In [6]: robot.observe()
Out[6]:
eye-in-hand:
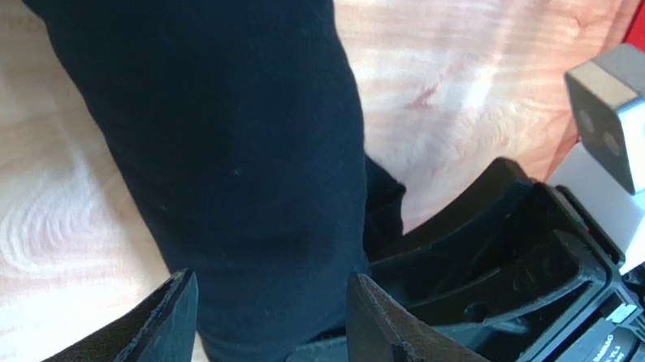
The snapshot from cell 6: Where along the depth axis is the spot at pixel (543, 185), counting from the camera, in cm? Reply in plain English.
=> About 22.8 centimeters.
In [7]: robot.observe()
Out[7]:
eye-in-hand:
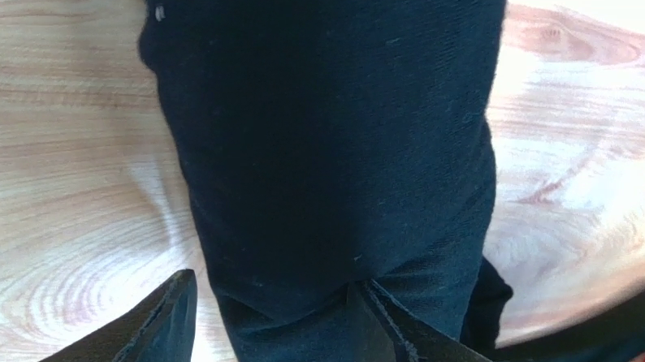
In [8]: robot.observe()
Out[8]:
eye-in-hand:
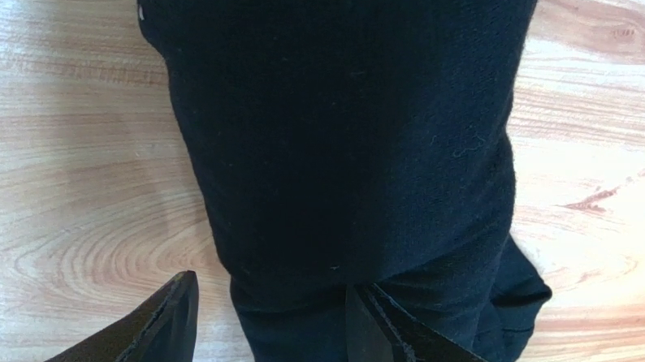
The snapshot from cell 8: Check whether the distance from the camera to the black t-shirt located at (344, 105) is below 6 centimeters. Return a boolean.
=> false
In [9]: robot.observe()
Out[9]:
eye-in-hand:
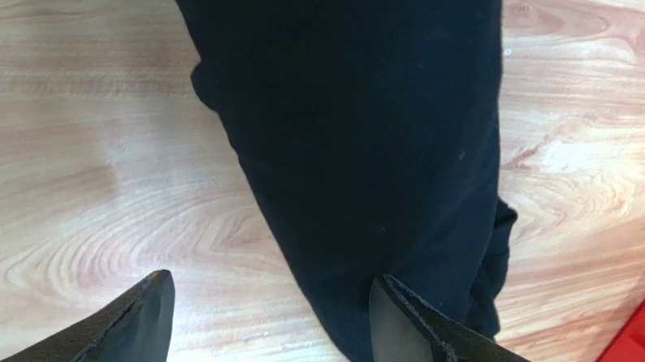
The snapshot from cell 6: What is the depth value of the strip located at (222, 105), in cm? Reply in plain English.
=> Roughly 14.1 centimeters.
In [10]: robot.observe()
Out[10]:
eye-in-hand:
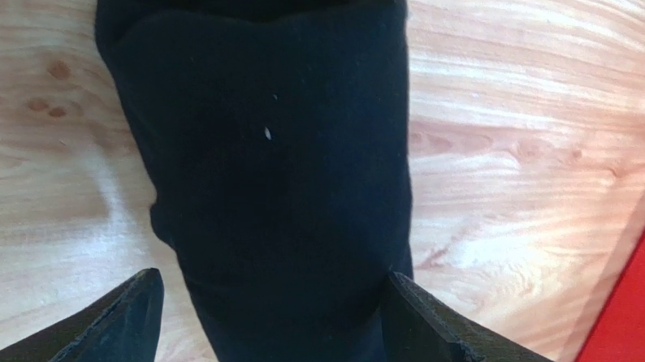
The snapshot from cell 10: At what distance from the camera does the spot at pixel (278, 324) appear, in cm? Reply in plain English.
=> Approximately 14.2 centimeters.
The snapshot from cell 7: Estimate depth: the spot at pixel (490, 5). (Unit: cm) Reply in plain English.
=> It's roughly 12.9 centimeters from the lens.
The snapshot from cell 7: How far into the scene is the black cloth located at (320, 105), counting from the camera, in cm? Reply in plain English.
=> I'd say 12.0 centimeters.
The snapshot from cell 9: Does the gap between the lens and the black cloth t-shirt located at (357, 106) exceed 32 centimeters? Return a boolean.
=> false
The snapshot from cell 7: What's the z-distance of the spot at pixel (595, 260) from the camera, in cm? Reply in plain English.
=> About 29.1 centimeters from the camera.
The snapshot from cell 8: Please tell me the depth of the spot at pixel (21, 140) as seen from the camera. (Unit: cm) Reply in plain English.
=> Roughly 12.7 centimeters from the viewpoint.
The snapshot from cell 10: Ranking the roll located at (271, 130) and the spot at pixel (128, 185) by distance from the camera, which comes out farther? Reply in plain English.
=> The spot at pixel (128, 185), I'd say.
